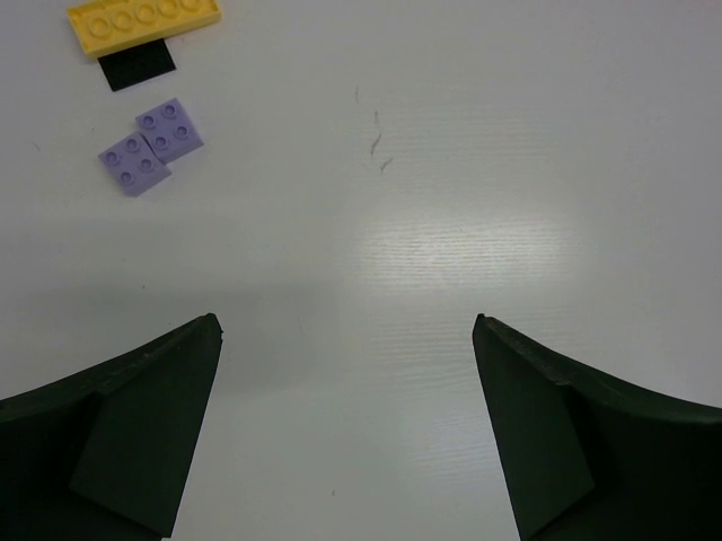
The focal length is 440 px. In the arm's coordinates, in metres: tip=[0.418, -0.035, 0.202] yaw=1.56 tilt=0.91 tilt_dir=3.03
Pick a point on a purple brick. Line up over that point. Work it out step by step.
Purple brick: at (166, 126)
Spot straight below the gripper: (321, 302)
Offset right in the picture ≈ -0.107 m
Offset up in the picture ≈ 0.123 m
Picture right, in the arm's axes = (cos(yaw), sin(yaw)) = (cos(1.56), sin(1.56)) = (0.011, 1.000)
Picture up, in the arm's axes = (-sin(yaw), cos(yaw)) = (-1.000, 0.011)
Move = offset right × picture right + offset up × picture up = -0.107 × (0.011, 1.000) + 0.123 × (-1.000, 0.011) = (-0.124, -0.106) m
Target = tip + move = (0.418, -0.035) + (-0.124, -0.106) = (0.294, -0.141) m
Length of the move = √((-0.124)² + (-0.106)²) = 0.163 m
Lined up before moving (within 0.02 m)? 0.163 ≥ 0.02, so no
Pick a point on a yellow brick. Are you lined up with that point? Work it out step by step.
Yellow brick: at (108, 27)
Spot straight below the gripper: (321, 302)
Offset right in the picture ≈ -0.144 m
Offset up in the picture ≈ 0.189 m
Picture right, in the arm's axes = (cos(yaw), sin(yaw)) = (cos(1.56), sin(1.56)) = (0.011, 1.000)
Picture up, in the arm's axes = (-sin(yaw), cos(yaw)) = (-1.000, 0.011)
Move = offset right × picture right + offset up × picture up = -0.144 × (0.011, 1.000) + 0.189 × (-1.000, 0.011) = (-0.191, -0.142) m
Target = tip + move = (0.418, -0.035) + (-0.191, -0.142) = (0.227, -0.177) m
Length of the move = √((-0.191)² + (-0.142)²) = 0.238 m
Lined up (within 0.02 m)? 0.238 ≥ 0.02, so no
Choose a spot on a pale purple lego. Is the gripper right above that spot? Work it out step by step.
Pale purple lego: at (131, 162)
Spot straight below the gripper: (321, 302)
Offset right in the picture ≈ -0.130 m
Offset up in the picture ≈ 0.099 m
Picture right, in the arm's axes = (cos(yaw), sin(yaw)) = (cos(1.56), sin(1.56)) = (0.011, 1.000)
Picture up, in the arm's axes = (-sin(yaw), cos(yaw)) = (-1.000, 0.011)
Move = offset right × picture right + offset up × picture up = -0.130 × (0.011, 1.000) + 0.099 × (-1.000, 0.011) = (-0.100, -0.129) m
Target = tip + move = (0.418, -0.035) + (-0.100, -0.129) = (0.318, -0.164) m
Length of the move = √((-0.100)² + (-0.129)²) = 0.163 m
Lined up (within 0.02 m)? 0.163 ≥ 0.02, so no
